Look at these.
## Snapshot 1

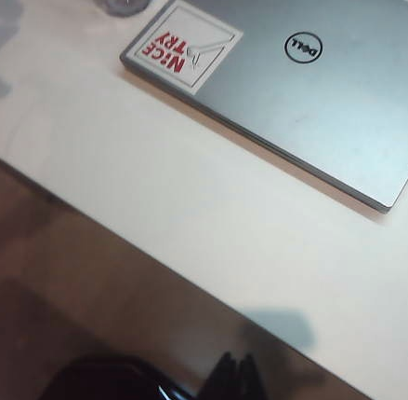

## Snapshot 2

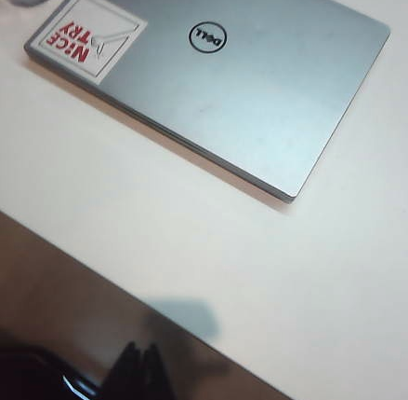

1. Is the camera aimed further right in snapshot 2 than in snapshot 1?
yes
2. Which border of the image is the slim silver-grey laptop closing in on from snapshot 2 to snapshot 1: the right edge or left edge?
right edge
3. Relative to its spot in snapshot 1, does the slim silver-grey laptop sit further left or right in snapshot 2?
left
